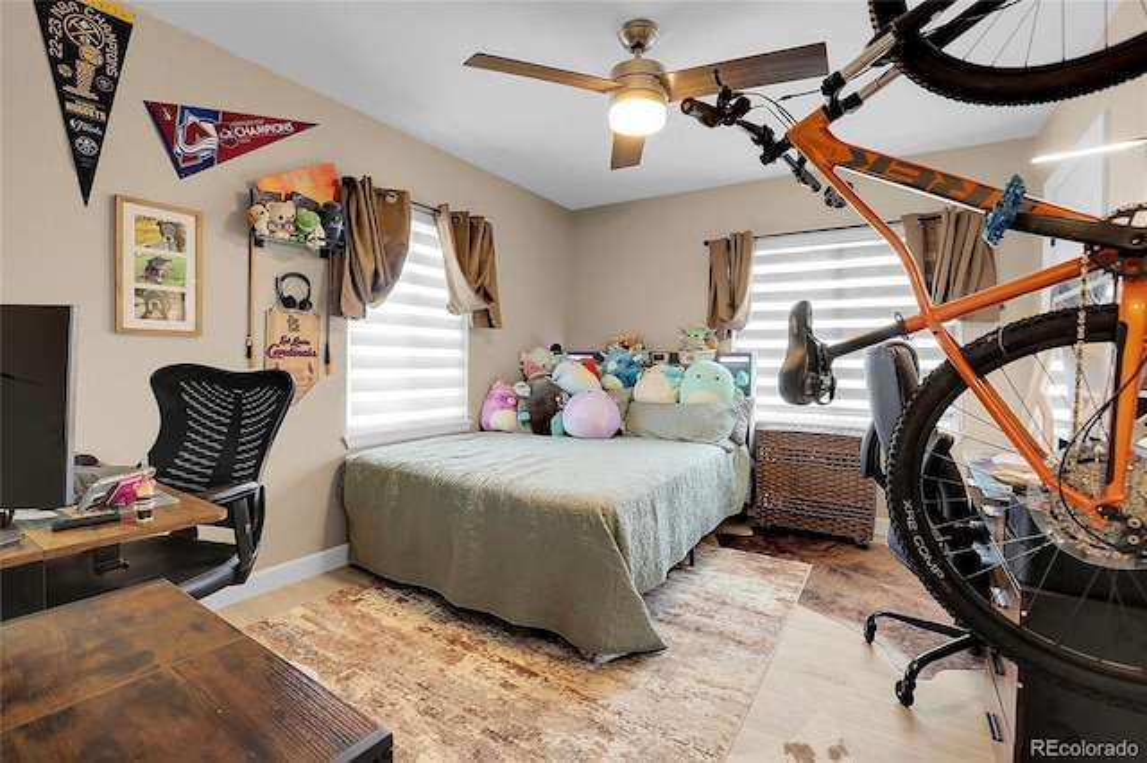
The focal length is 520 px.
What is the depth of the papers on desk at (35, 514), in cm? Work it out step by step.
Edge pixels: (14, 515), (58, 514)
True size ≈ 10.8 cm
Size in pixels = √((58 − 14)² + (515 − 514)²) = 44 px
Depth = focal length × true size ÷ size in pixels = 520 × 10.8 ÷ 44 = 127.6 cm
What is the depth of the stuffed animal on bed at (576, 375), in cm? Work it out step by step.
Edge pixels: (550, 379), (599, 379)
True size ≈ 35.8 cm
Size in pixels = 599 − 550 = 49 px
Depth = focal length × true size ÷ size in pixels = 520 × 35.8 ÷ 49 = 379.9 cm
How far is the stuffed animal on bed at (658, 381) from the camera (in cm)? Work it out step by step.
Edge pixels: (634, 385), (681, 384)
True size ≈ 33.0 cm
Size in pixels = √((681 − 634)² + (385 − 384)²) = 47 px
Depth = focal length × true size ÷ size in pixels = 520 × 33.0 ÷ 47 = 365.1 cm
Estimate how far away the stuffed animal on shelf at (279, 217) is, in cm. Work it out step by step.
Edge pixels: (281, 201), (281, 238)
True size ≈ 18.0 cm
Size in pixels = 238 − 201 = 37 px
Depth = focal length × true size ÷ size in pixels = 520 × 18.0 ÷ 37 = 253.0 cm
